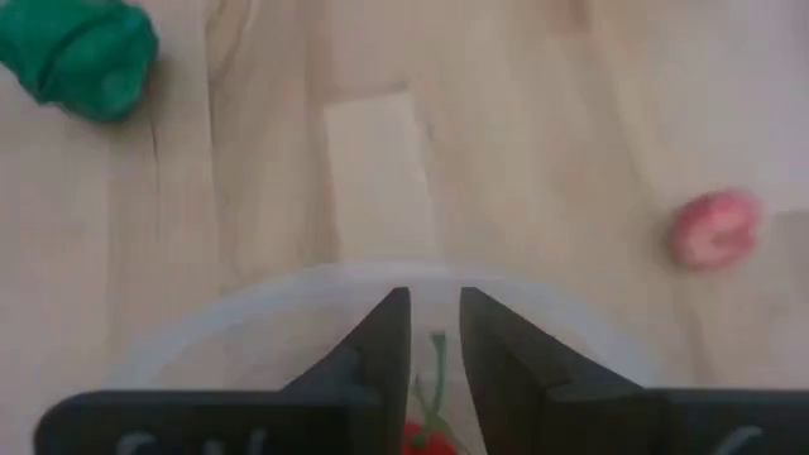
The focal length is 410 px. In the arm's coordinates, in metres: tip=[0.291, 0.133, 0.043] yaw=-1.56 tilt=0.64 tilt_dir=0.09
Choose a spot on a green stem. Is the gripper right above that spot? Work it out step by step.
Green stem: pixel (439, 374)
Where the gripper would land: (434, 315)
Gap right in the image ≈ 0.001 m
Gap up in the image ≈ -0.022 m
Image right, in the arm's axes = (cos(yaw), sin(yaw)) = (cos(-1.56), sin(-1.56)) = (0.011, -1.000)
Image up, in the arm's axes = (-sin(yaw), cos(yaw)) = (1.000, 0.011)
Move = gap right × image right + gap up × image up = 0.001 × (0.011, -1.000) + (-0.022) × (1.000, 0.011) = (-0.022, -0.001) m
Goal = tip + move = (0.291, 0.133) + (-0.022, -0.001) = (0.269, 0.132) m
Distance to move = √((-0.022)² + (-0.001)²) = 0.022 m
Lined up (within 0.02 m)? 0.022 ≥ 0.02, so no
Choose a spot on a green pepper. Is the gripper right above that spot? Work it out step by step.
Green pepper: pixel (76, 57)
Where the gripper would land: (434, 315)
Gap right in the image ≈ -0.136 m
Gap up in the image ≈ 0.093 m
Image right, in the arm's axes = (cos(yaw), sin(yaw)) = (cos(-1.56), sin(-1.56)) = (0.011, -1.000)
Image up, in the arm's axes = (-sin(yaw), cos(yaw)) = (1.000, 0.011)
Move = gap right × image right + gap up × image up = -0.136 × (0.011, -1.000) + 0.093 × (1.000, 0.011) = (0.092, 0.137) m
Goal = tip + move = (0.291, 0.133) + (0.092, 0.137) = (0.383, 0.270) m
Distance to move = √(0.092² + 0.137²) = 0.165 m
Lined up (within 0.02 m)? 0.165 ≥ 0.02, so no
